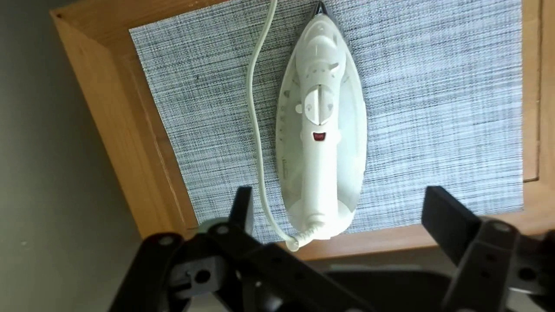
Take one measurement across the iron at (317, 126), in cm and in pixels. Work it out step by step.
Actual span ≈ 10.9 cm
Endpoints: (275, 126), (367, 126)
Span in pixels = 367 - 275 = 92 px
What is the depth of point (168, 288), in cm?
9.4
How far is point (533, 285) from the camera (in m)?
0.114
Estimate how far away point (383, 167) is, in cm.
42.5
